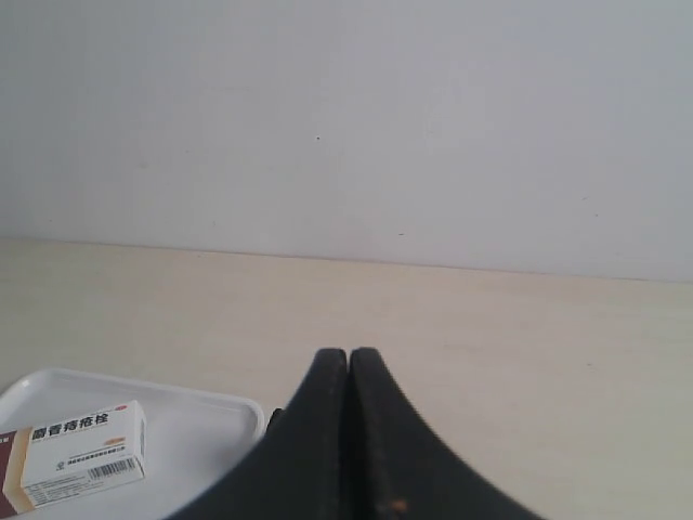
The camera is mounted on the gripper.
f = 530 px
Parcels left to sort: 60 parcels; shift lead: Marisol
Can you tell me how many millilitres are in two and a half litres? 2,500 millilitres
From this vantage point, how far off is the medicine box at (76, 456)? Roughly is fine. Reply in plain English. It's 42 cm away.
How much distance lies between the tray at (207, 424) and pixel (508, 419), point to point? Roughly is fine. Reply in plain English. The distance is about 26 cm.
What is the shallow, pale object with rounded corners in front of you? A tray
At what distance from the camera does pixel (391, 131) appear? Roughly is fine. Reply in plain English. I'd say 56 cm.
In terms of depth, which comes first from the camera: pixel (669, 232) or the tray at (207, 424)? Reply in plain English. The closer one is the tray at (207, 424).
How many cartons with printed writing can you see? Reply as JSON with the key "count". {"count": 1}
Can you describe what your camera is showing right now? A dark gripper is over a light wooden-looking surface, with a printed box in a pale tray to the left and a plain whitish wall behind.
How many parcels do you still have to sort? I still have 60 parcels to sort.
